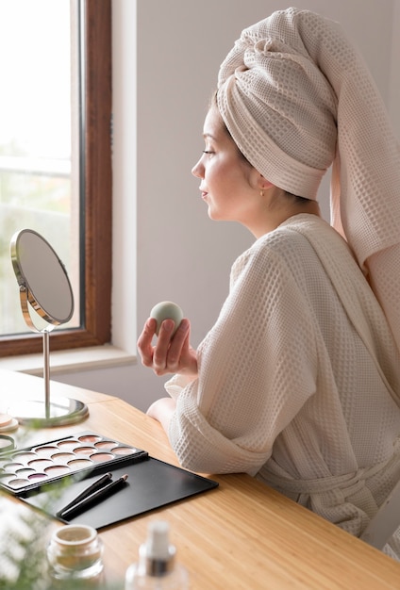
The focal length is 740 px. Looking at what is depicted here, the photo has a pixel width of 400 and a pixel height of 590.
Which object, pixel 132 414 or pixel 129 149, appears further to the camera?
pixel 129 149

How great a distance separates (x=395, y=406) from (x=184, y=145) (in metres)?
1.41

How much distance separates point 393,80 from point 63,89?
1.34m

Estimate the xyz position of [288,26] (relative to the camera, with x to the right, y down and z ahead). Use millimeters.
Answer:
(154, -467, 1287)

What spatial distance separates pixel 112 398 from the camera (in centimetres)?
167

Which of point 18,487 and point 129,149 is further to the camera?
point 129,149

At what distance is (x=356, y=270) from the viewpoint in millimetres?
1264

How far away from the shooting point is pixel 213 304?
2.62 metres

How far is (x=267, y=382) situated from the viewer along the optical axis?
114 centimetres

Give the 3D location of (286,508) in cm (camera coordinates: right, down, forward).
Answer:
(13, 32, 109)

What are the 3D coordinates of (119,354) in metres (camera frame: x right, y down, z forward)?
(-0.27, 0.20, 2.48)

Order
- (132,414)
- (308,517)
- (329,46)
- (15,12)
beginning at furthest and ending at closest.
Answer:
(15,12) → (132,414) → (329,46) → (308,517)

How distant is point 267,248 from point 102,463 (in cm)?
44

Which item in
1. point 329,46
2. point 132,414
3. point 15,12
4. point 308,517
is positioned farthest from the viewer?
point 15,12

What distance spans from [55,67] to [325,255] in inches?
61.7

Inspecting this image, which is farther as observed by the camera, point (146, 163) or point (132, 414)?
point (146, 163)

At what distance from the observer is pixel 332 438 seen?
46.3 inches

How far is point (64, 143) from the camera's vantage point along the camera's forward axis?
249 cm

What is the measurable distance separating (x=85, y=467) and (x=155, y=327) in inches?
10.1

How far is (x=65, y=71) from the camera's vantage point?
8.09 ft

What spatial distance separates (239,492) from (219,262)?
5.00ft

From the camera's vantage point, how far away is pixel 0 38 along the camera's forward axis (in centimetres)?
234

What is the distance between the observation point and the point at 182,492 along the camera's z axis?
1113mm
